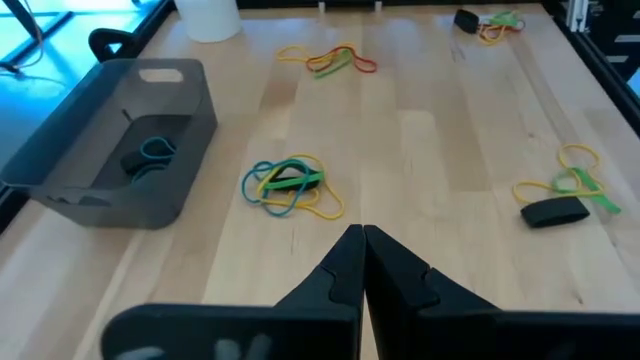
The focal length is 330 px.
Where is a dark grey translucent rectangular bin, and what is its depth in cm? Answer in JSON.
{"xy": [138, 100], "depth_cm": 43.3}
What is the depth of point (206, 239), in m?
0.328
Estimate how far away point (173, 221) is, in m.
0.341
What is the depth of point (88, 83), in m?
0.379
